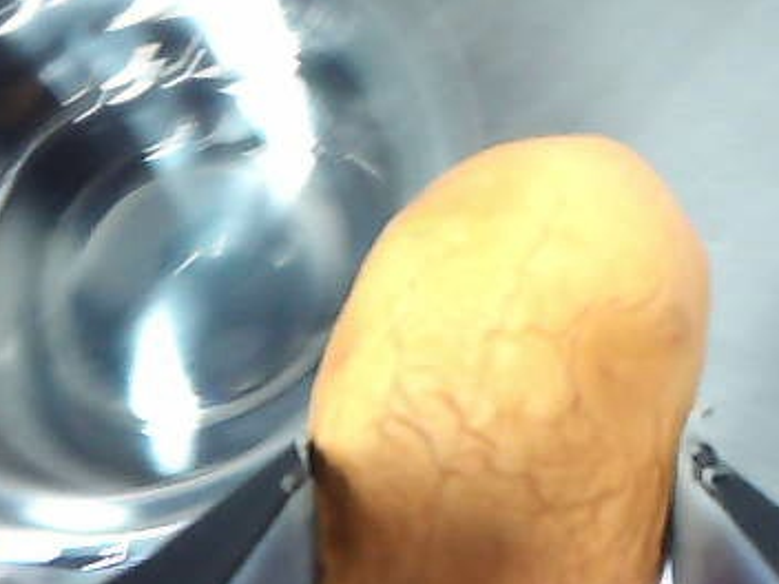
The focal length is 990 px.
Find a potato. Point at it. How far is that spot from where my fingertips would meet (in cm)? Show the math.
Where the fingertips would meet: pixel (494, 465), depth ≈ 13.4 cm
Potato: pixel (510, 377), depth ≈ 11.2 cm
Ahead = object depth - fingertip depth = 11.2 - 13.4 = -2.2 cm
Right of the fingertips ≈ 0.2 cm
Down from the fingertips ≈ -1.4 cm
Straight-line distance = √(ahead² + right² + down²) = √((-2.2)² + 0.2² + (-1.4)²) = 2.6 cm
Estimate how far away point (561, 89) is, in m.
0.523
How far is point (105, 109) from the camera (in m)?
0.438
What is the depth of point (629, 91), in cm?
52.2
